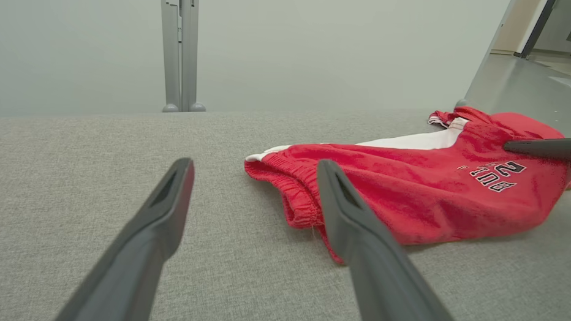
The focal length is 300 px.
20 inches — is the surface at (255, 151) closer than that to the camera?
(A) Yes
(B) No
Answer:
A
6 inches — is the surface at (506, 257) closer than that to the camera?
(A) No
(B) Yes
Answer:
A
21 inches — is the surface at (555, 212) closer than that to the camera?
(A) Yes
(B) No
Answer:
A
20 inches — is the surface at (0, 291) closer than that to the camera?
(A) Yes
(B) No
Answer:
A
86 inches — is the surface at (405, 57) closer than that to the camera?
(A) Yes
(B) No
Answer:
A
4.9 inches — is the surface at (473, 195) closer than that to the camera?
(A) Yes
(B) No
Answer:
B
